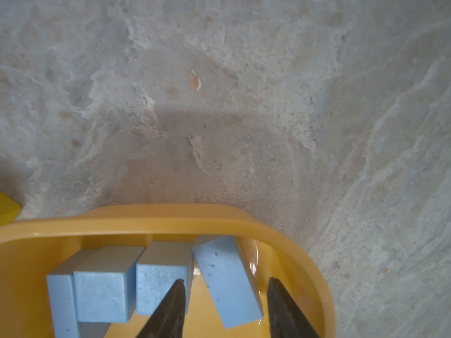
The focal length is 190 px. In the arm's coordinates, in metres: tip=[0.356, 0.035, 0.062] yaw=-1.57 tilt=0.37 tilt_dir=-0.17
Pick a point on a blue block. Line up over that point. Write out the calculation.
Blue block: at (218, 254)
Spot straight below the gripper: (225, 261)
Error right in the image ≈ -0.005 m
Error up in the image ≈ 0.004 m
Image right, in the arm's axes = (cos(yaw), sin(yaw)) = (cos(-1.57), sin(-1.57)) = (0.001, -1.000)
Image up, in the arm's axes = (-sin(yaw), cos(yaw)) = (1.000, 0.001)
Move = error right * image right + error up * image up = -0.005 * (0.001, -1.000) + 0.004 * (1.000, 0.001) = (0.004, 0.005) m
Target = tip + move = (0.356, 0.035) + (0.004, 0.005) = (0.360, 0.040) m
Distance to move = sqrt(0.004^2 + 0.005^2) = 0.006 m
Lined up before the move (within 0.02 m)? 0.006 < 0.02, so yes
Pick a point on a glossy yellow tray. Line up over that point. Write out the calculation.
Glossy yellow tray: at (11, 255)
Spot straight below the gripper: (225, 261)
Error right in the image ≈ -0.100 m
Error up in the image ≈ 0.018 m
Image right, in the arm's axes = (cos(yaw), sin(yaw)) = (cos(-1.57), sin(-1.57)) = (0.001, -1.000)
Image up, in the arm's axes = (-sin(yaw), cos(yaw)) = (1.000, 0.001)
Move = error right * image right + error up * image up = -0.100 * (0.001, -1.000) + 0.018 * (1.000, 0.001) = (0.018, 0.100) m
Target = tip + move = (0.356, 0.035) + (0.018, 0.100) = (0.374, 0.135) m
Distance to move = sqrt(0.018^2 + 0.100^2) = 0.102 m
Lined up before the move (within 0.02 m)? 0.102 >= 0.02, so no
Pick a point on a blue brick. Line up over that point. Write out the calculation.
Blue brick: at (105, 276)
Spot straight below the gripper: (225, 261)
Error right in the image ≈ -0.068 m
Error up in the image ≈ -0.003 m
Image right, in the arm's axes = (cos(yaw), sin(yaw)) = (cos(-1.57), sin(-1.57)) = (0.001, -1.000)
Image up, in the arm's axes = (-sin(yaw), cos(yaw)) = (1.000, 0.001)
Move = error right * image right + error up * image up = -0.068 * (0.001, -1.000) + (-0.003) * (1.000, 0.001) = (-0.003, 0.068) m
Target = tip + move = (0.356, 0.035) + (-0.003, 0.068) = (0.353, 0.103) m
Distance to move = sqrt((-0.003)^2 + 0.068^2) = 0.068 m
Lined up before the move (within 0.02 m)? 0.068 >= 0.02, so no
